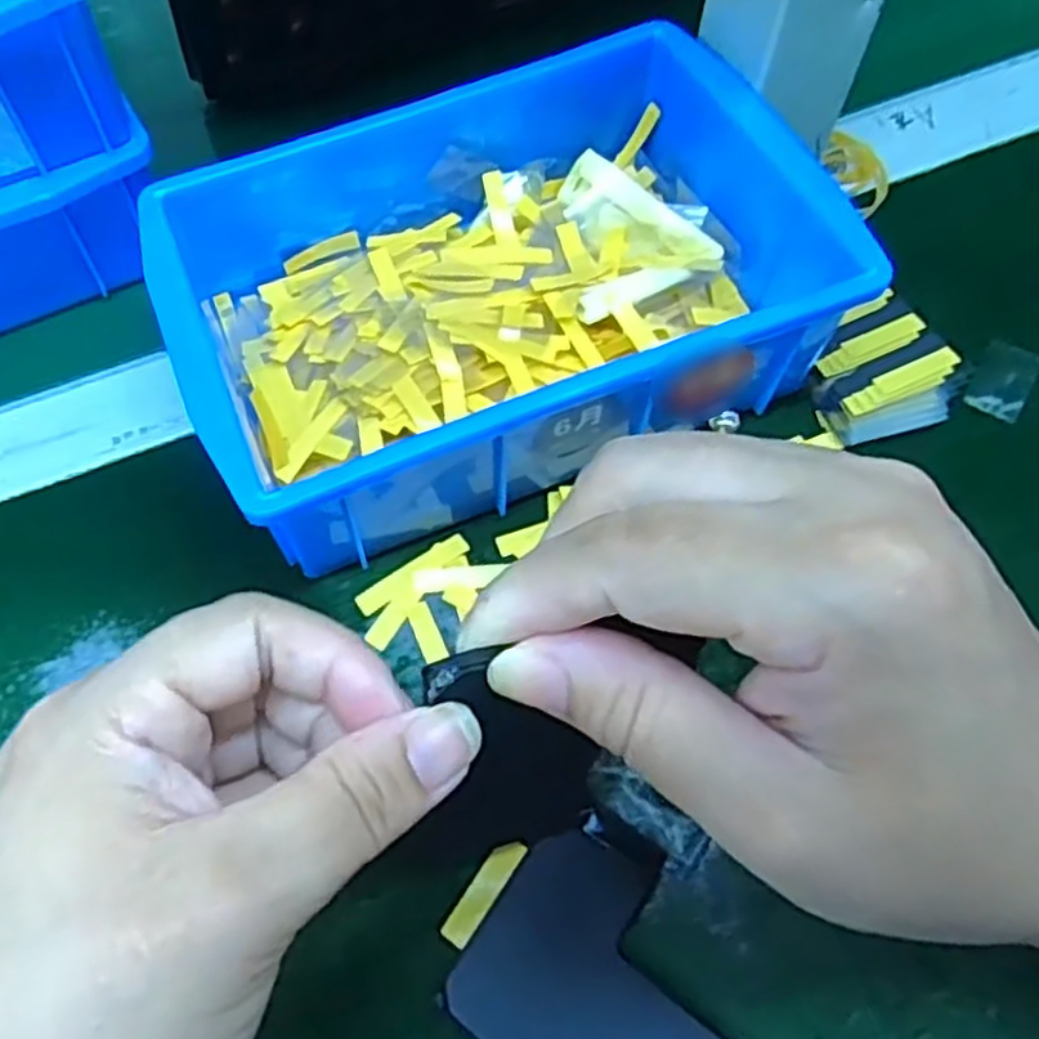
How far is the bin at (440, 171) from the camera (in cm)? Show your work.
Edge pixels: (190, 419), (827, 170)
Real span ≈ 22.9 cm
Apparent span = √((827 − 190)² + (419 − 170)²) = 684 px
Focal length ≈ 890 px
Depth = focal length × real span ÷ apparent span = 890 × 22.9 ÷ 684 = 29.8 cm
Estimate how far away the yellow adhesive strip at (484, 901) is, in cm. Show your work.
Edge pixels: (515, 842), (449, 943)
Real span ≈ 3.1 cm
Apparent span = √((515 − 449)² + (943 − 842)²) = 121 px
Depth = focal length × real span ÷ apparent span = 890 × 3.1 ÷ 121 = 22.8 cm
